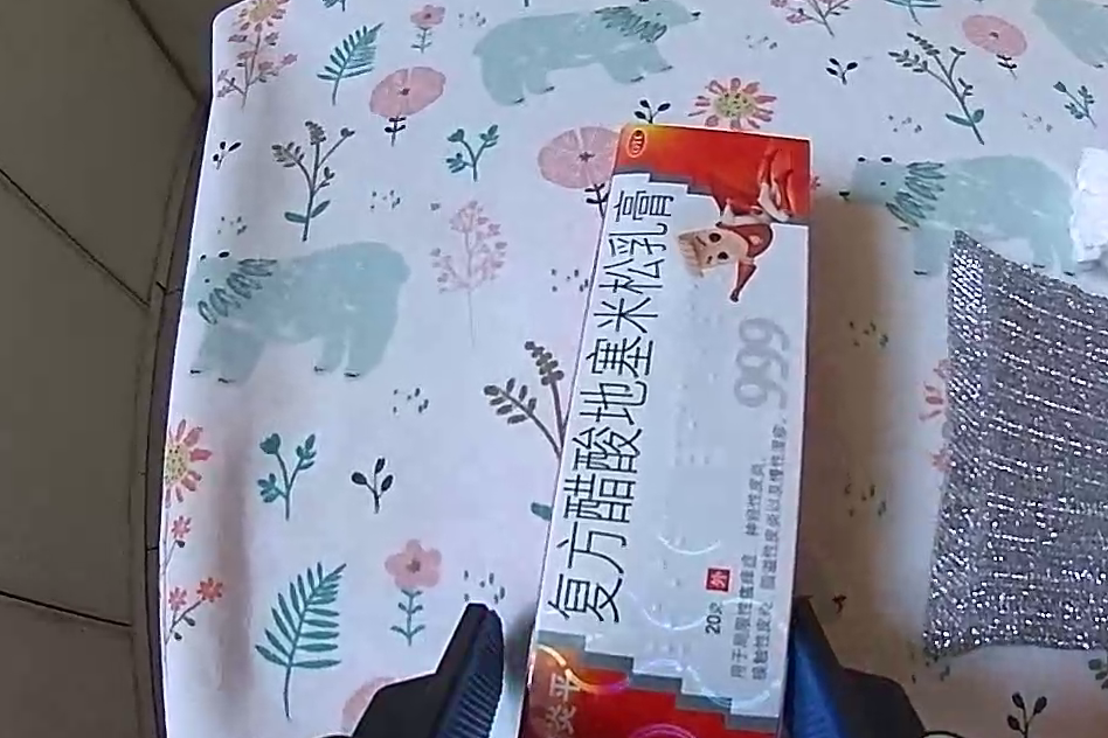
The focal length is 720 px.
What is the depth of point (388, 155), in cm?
17.4
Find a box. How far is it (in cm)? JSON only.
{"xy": [663, 603], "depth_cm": 10.9}
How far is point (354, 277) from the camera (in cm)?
16.0
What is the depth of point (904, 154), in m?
0.164
